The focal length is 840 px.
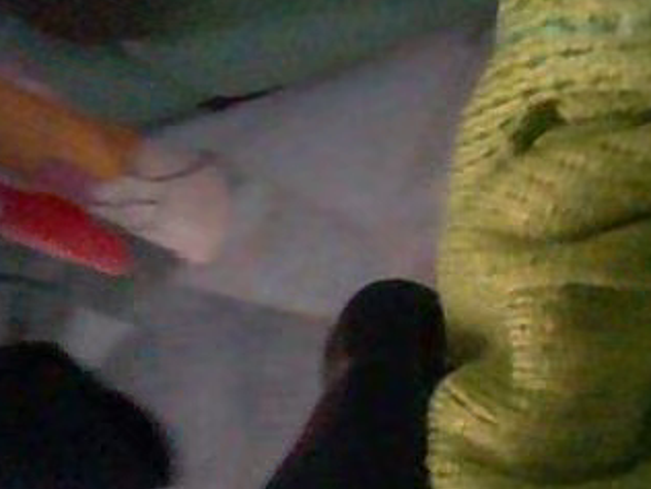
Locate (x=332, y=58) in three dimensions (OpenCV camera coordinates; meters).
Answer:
(0.009, -0.192, 0.885)

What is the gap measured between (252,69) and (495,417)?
849 millimetres

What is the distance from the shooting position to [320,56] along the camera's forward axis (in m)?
0.874

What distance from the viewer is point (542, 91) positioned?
0.183ft

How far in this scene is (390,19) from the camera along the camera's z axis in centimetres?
81.3

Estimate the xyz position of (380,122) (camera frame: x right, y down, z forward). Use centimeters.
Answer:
(5.9, -12.9, 89.9)

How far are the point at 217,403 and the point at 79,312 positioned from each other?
0.829 ft

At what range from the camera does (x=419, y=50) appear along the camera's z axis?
89.6cm

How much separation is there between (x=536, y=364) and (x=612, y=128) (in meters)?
0.016

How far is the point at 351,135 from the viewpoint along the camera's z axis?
2.999ft

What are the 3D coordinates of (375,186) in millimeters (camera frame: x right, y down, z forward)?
(53, -60, 878)

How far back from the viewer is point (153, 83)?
87.5 cm

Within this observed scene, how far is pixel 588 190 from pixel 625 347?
0.034ft

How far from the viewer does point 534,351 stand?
0.053 metres

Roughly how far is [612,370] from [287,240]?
86.9cm

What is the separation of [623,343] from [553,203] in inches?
0.40

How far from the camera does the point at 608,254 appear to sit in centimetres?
5.2

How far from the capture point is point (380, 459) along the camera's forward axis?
6.1 cm
